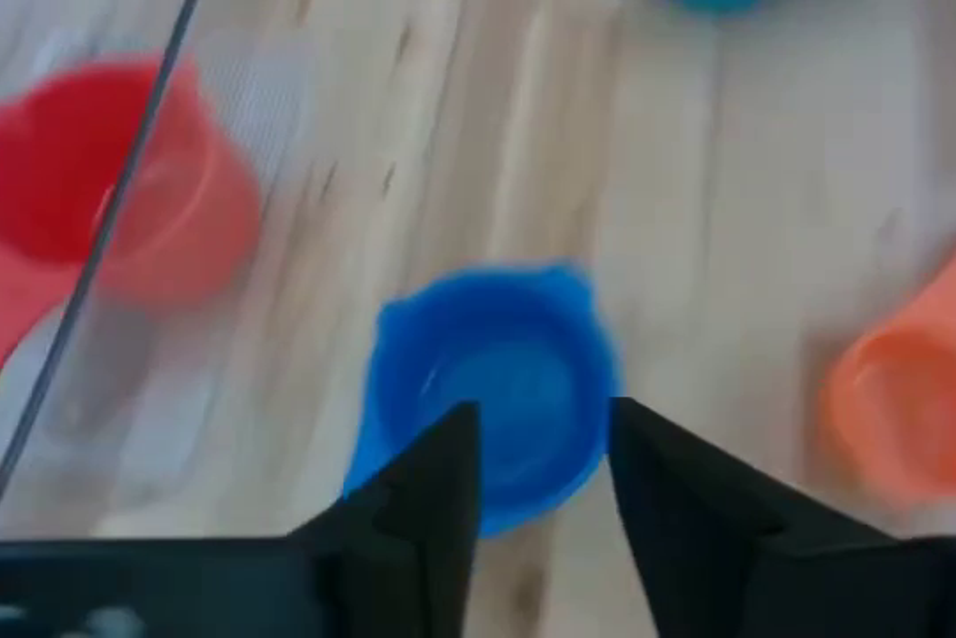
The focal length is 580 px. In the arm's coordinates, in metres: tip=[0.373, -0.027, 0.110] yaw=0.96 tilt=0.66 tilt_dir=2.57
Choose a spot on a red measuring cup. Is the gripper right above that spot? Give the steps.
Red measuring cup: at (62, 132)
Where the gripper would land: (528, 469)
Gap right in the picture ≈ -0.170 m
Gap up in the picture ≈ 0.117 m
Picture right, in the arm's axes = (cos(yaw), sin(yaw)) = (cos(0.96), sin(0.96)) = (0.574, 0.819)
Picture up, in the arm's axes = (-sin(yaw), cos(yaw)) = (-0.819, 0.574)
Move = gap right * picture right + gap up * picture up = -0.170 * (0.574, 0.819) + 0.117 * (-0.819, 0.574) = (-0.193, -0.072) m
Target = tip + move = (0.373, -0.027) + (-0.193, -0.072) = (0.180, -0.099) m
Distance to move = sqrt((-0.193)^2 + (-0.072)^2) = 0.206 m
Lined up (within 0.02 m)? 0.206 >= 0.02, so no
